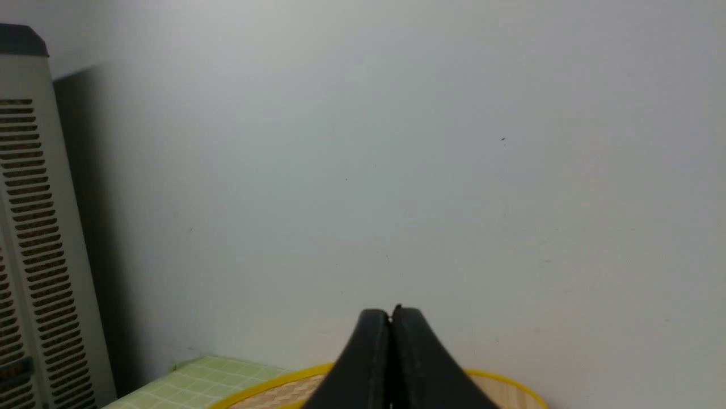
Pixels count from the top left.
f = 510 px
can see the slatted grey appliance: Yes.
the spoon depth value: Not in view.
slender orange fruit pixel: Not found.
